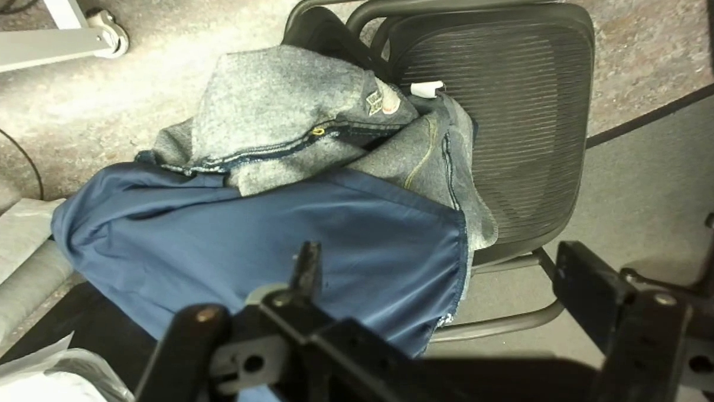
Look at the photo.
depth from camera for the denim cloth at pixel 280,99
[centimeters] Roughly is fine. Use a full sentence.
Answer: The z-distance from the camera to the denim cloth at pixel 280,99 is 29 centimeters.
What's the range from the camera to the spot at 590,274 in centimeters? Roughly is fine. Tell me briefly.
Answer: The depth of the spot at 590,274 is 14 centimeters.
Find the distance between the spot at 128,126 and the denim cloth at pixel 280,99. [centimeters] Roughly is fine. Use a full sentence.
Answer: Taking depth into account, the spot at 128,126 and the denim cloth at pixel 280,99 are 107 centimeters apart.
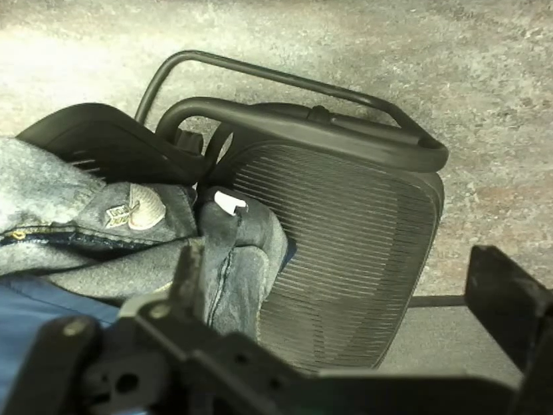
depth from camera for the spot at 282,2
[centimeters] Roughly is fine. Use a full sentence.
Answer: The z-distance from the camera to the spot at 282,2 is 114 centimeters.
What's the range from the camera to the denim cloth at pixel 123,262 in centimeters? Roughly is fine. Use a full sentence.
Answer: The depth of the denim cloth at pixel 123,262 is 39 centimeters.
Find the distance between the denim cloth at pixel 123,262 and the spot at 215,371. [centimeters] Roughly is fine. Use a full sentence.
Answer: Taking depth into account, the denim cloth at pixel 123,262 and the spot at 215,371 are 33 centimeters apart.
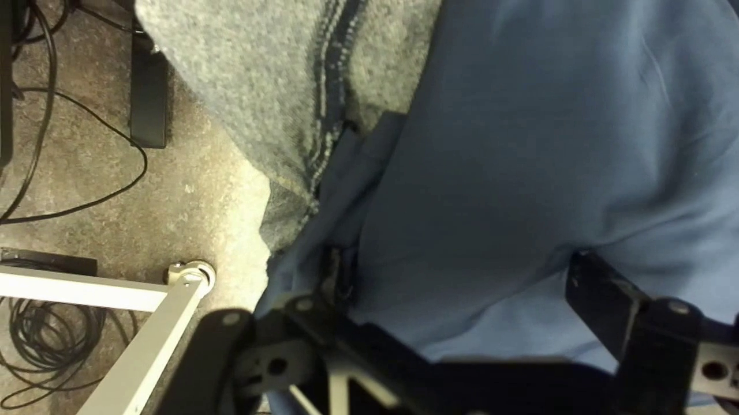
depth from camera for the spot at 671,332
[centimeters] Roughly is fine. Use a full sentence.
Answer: The z-distance from the camera to the spot at 671,332 is 10 centimeters.
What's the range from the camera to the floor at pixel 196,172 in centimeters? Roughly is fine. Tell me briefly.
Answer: The depth of the floor at pixel 196,172 is 101 centimeters.
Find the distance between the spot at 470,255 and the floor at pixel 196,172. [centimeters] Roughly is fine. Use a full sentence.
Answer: Taking depth into account, the spot at 470,255 and the floor at pixel 196,172 are 98 centimeters apart.
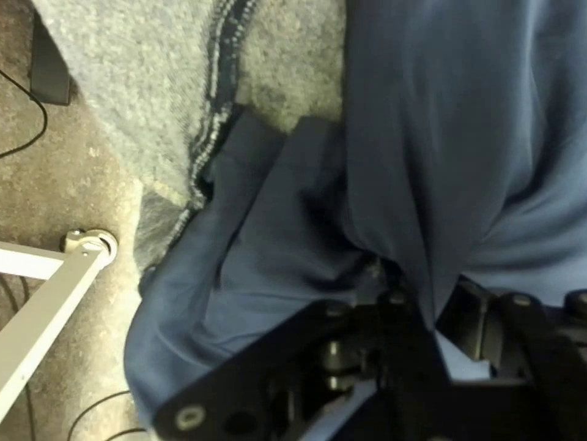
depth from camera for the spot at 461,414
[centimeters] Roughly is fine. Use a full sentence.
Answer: The z-distance from the camera to the spot at 461,414 is 8 centimeters.
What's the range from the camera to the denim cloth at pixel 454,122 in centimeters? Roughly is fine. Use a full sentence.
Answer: The depth of the denim cloth at pixel 454,122 is 15 centimeters.
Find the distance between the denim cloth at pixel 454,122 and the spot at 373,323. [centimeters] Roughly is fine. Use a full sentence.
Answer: Taking depth into account, the denim cloth at pixel 454,122 and the spot at 373,323 are 8 centimeters apart.
